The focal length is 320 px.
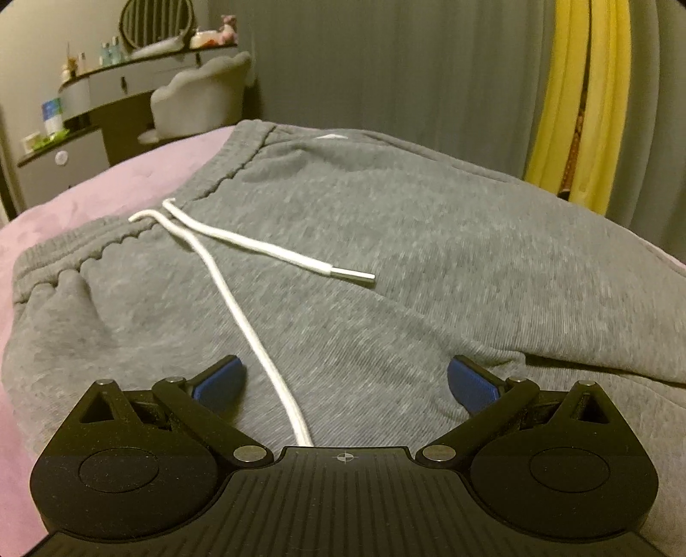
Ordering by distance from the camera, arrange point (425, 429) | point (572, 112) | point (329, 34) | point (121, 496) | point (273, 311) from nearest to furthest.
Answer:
point (121, 496)
point (425, 429)
point (273, 311)
point (572, 112)
point (329, 34)

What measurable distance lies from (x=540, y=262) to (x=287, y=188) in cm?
16.6

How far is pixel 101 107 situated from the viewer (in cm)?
89.4

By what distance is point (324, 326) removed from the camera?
13.6 cm

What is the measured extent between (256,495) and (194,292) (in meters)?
0.126

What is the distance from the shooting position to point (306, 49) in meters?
1.098

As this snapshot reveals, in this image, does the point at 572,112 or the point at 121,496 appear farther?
the point at 572,112

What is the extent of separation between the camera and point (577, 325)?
129 millimetres

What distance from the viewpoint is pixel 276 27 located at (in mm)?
1102

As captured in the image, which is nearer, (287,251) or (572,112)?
(287,251)

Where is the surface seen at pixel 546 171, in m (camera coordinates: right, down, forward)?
(0.631, -0.372, 0.866)

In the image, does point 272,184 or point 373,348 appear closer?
point 373,348

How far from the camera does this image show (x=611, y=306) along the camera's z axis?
13.2 cm

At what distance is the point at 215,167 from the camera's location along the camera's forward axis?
23.8 cm

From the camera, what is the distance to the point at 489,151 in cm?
95.5

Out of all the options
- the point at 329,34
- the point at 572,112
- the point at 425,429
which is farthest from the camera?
the point at 329,34

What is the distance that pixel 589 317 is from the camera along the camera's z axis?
13.1 cm

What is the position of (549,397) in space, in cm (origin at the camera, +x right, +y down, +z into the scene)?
(6.2, 3.5, 8.4)

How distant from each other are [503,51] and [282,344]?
3.599 ft

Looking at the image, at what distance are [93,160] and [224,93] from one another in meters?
0.648

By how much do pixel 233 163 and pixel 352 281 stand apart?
6.35 inches

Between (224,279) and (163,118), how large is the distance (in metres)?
1.321

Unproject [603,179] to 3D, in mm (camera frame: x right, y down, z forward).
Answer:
(811, -343, 767)
